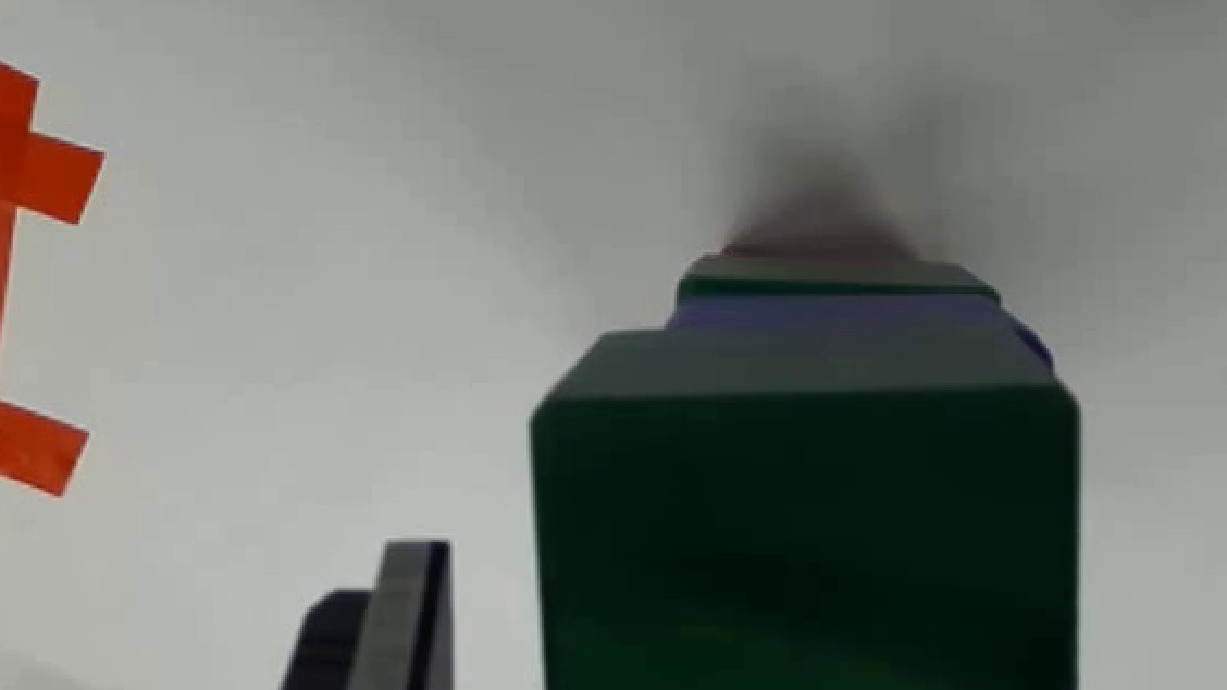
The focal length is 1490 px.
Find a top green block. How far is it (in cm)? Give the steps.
Position in the image: (810, 638)
Endpoints: (542, 604), (1073, 604)
Size in the image = 1073 - 542 = 531 px
Real size ~ 4.8 cm
Depth = focal length * real size / size in the image = 1490 * 4.8 / 531 = 13.5 cm
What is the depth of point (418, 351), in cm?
34.7
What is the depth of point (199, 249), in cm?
35.0
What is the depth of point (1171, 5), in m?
0.31
